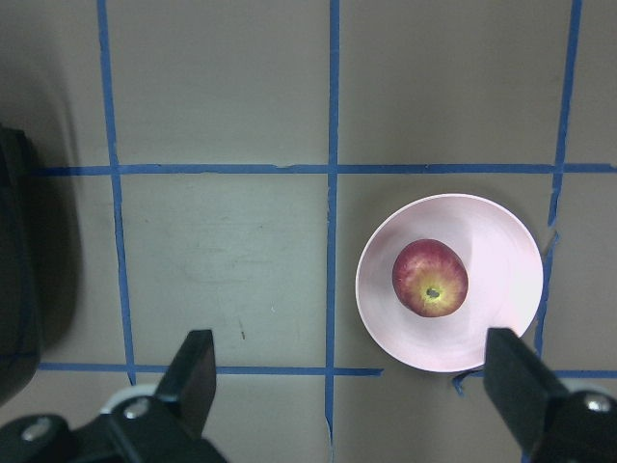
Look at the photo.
Moving the apple which way, left or right, would make it less off-centre in the picture?
1: left
2: right
1
To centre the apple in a zoomed-in view, which direction should the view window pan, right or left?
1: right
2: left
1
